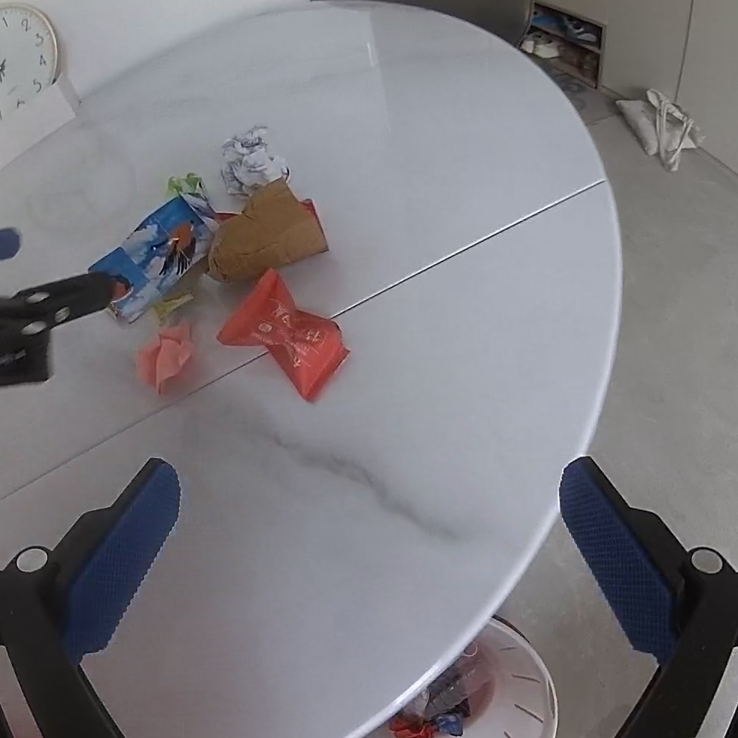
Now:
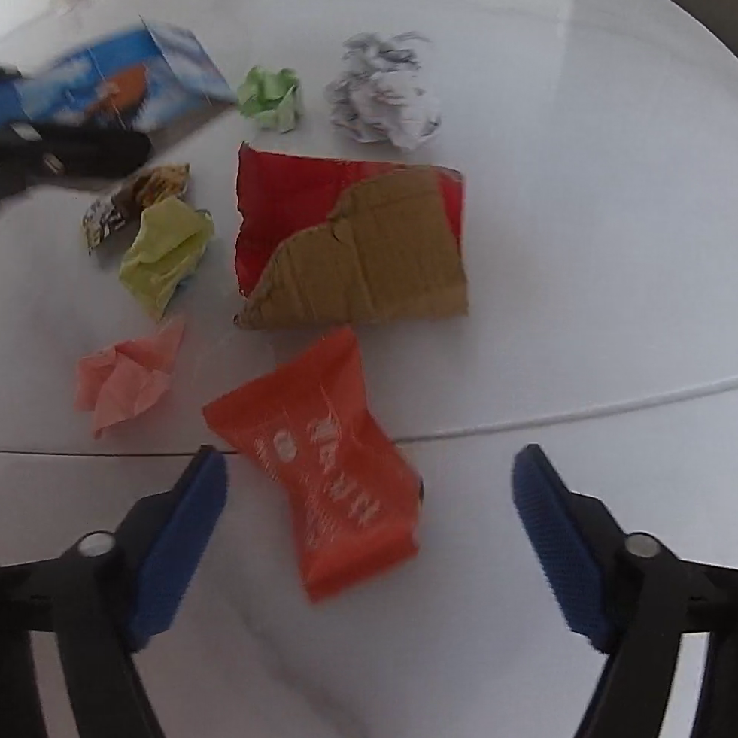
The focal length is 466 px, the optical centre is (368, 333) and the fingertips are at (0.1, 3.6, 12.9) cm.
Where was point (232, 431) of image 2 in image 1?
[236, 338]
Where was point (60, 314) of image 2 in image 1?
[104, 356]
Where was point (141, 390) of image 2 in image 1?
[179, 353]
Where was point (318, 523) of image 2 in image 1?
[296, 350]
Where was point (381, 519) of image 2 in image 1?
[322, 339]
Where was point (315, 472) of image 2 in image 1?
[284, 328]
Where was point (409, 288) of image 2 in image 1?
[294, 243]
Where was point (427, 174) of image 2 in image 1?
[283, 186]
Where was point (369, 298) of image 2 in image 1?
[277, 252]
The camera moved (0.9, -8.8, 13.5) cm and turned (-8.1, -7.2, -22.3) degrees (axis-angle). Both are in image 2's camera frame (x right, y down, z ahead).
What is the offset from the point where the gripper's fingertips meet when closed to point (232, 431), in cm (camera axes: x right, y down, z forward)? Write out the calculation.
Same point in image 1: (236, 338)
Lens distortion: small
Without the rotation = (236, 338) rotated by (8.1, 7.2, 22.3) degrees = (315, 235)
Parallax in y = 235 - 431 = -196 px
Pixels from centre = 235 - 333 = -98 px
Depth = (focal length * move down - pixels from centre * move ahead) / parallax = (466 * (-8.8) - (-98) * 13.5) / (-196) = (-4100.8 - (-1323)) / (-196) = -2777.8 / (-196) = 14.2 cm
Right of the camera: about -4.3 cm
Down from the camera: about 3.1 cm
From the fingertips = (right, down, depth) - fingertips = (-4.3, 3.1, 14.2) - (0.1, 3.6, 12.9) = (-4.4, -0.5, 1.3) cm
Would the fingertips close on that exact spot? maybe
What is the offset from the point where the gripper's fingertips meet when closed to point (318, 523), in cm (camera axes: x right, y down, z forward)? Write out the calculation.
Same point in image 1: (296, 350)
Lens distortion: small
Without the rotation = (296, 350) rotated by (8.1, 7.2, 22.3) degrees = (365, 268)
Parallax in y = 268 - 523 = -255 px
Pixels from centre = 268 - 333 = -65 px
Depth = (focal length * move down - pixels from centre * move ahead) / parallax = (466 * (-8.8) - (-65) * 13.5) / (-255) = (-4100.8 - (-877.5)) / (-255) = -3223.3 / (-255) = 12.6 cm
Right of the camera: about -1.4 cm
Down from the camera: about 5.5 cm
From the fingertips = (right, down, depth) - fingertips = (-1.4, 5.5, 12.6) - (0.1, 3.6, 12.9) = (-1.5, 1.9, -0.3) cm
Would the fingertips close on that exact spot? maybe
